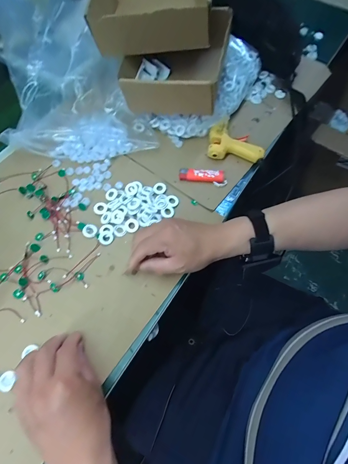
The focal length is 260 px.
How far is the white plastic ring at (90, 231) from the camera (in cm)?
44.2
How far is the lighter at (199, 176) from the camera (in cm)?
48.5
